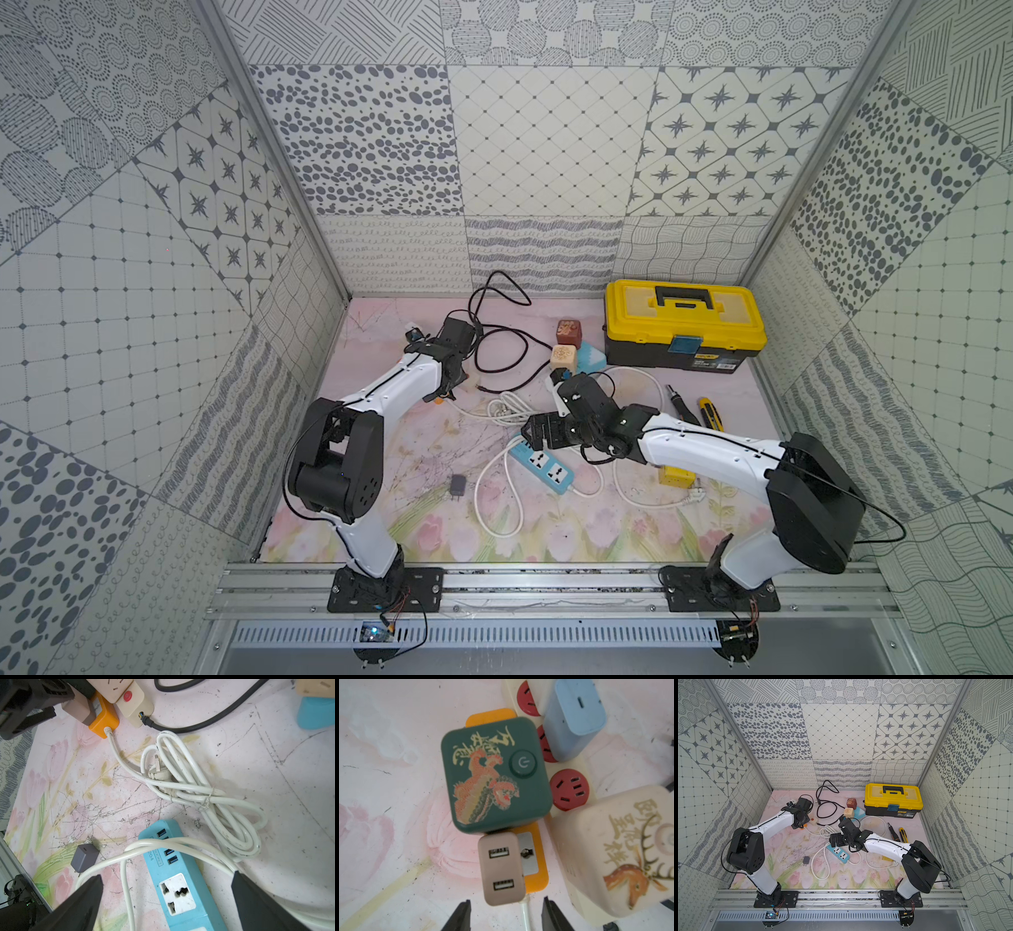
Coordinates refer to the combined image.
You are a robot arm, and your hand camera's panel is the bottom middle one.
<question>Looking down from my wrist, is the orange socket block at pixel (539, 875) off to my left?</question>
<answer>no</answer>
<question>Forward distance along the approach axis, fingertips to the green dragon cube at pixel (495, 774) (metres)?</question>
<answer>~0.026 metres</answer>
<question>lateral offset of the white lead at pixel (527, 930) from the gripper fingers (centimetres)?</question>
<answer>right 2.0 centimetres</answer>
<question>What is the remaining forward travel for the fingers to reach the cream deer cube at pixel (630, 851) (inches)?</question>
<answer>~0.4 inches</answer>
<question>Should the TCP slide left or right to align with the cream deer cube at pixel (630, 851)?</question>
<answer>right</answer>
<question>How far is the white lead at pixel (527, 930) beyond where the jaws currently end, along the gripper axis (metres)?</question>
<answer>~0.041 metres</answer>
